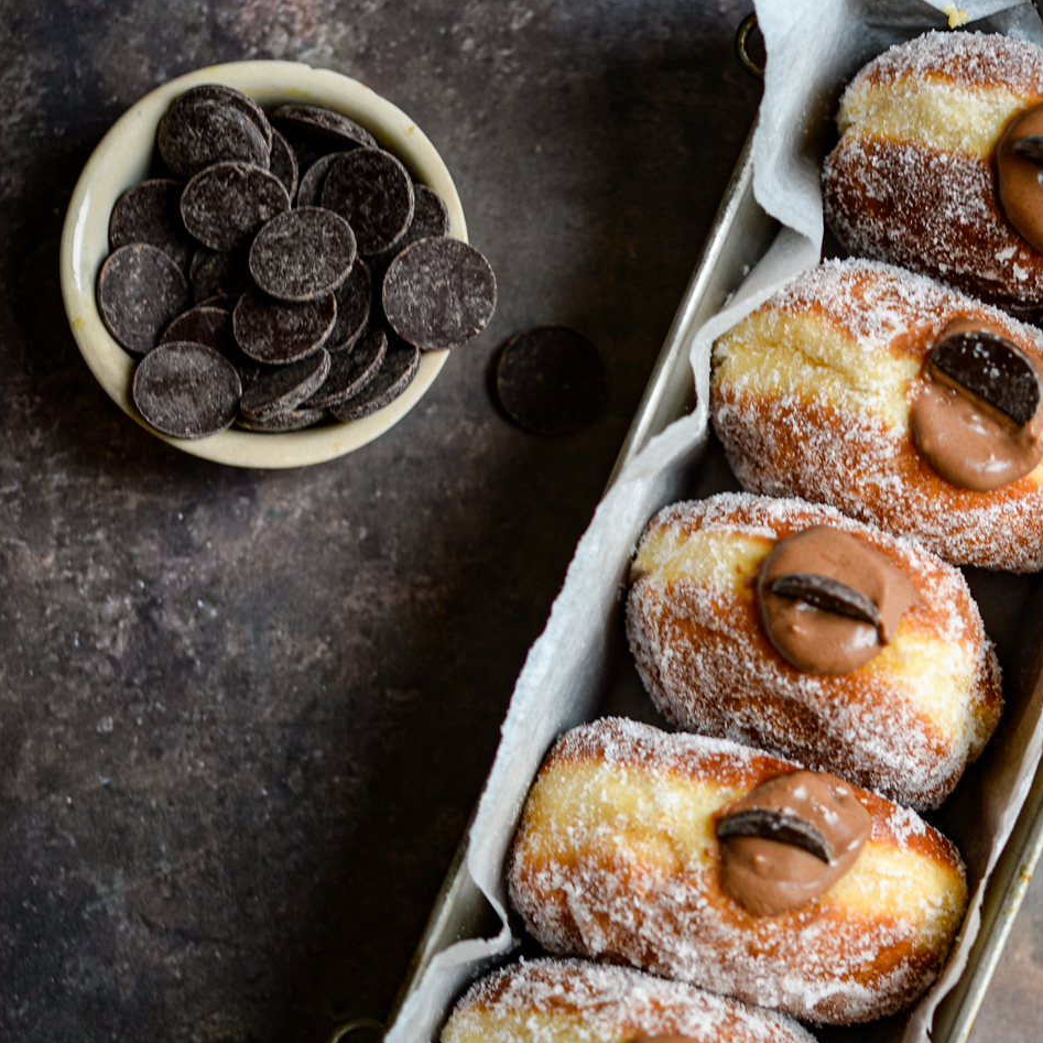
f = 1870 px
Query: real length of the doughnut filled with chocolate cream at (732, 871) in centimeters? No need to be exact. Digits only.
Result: 9
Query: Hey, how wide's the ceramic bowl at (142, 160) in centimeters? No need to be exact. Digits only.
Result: 8
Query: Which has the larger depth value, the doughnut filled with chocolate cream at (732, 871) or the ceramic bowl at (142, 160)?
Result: ceramic bowl
